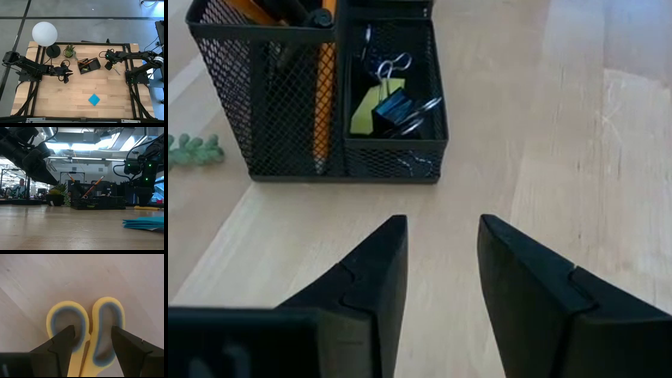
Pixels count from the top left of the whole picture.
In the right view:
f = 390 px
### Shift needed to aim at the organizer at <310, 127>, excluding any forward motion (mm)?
left: 52 mm and up: 10 mm

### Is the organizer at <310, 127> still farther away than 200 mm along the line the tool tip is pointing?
no

